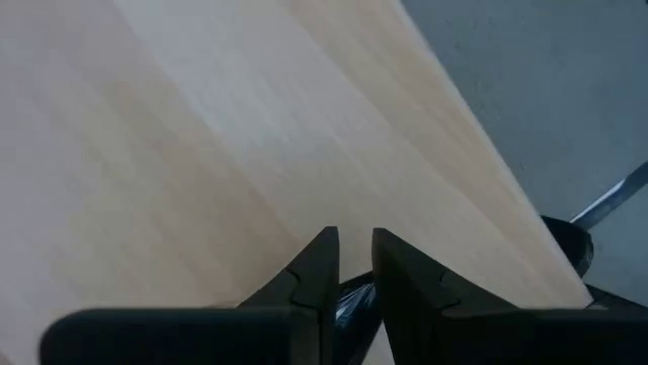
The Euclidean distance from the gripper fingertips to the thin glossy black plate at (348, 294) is 2.7 cm.
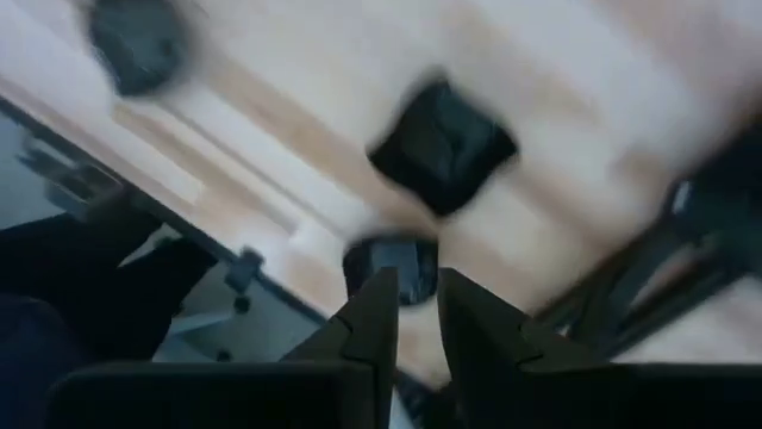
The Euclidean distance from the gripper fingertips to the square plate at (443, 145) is 20.0 cm.
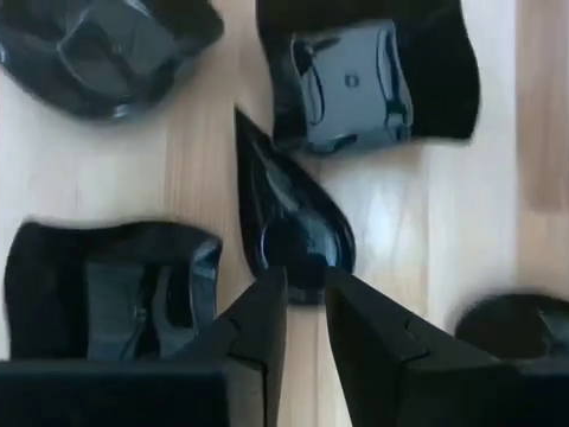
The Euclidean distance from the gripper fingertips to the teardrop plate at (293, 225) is 7.2 cm.
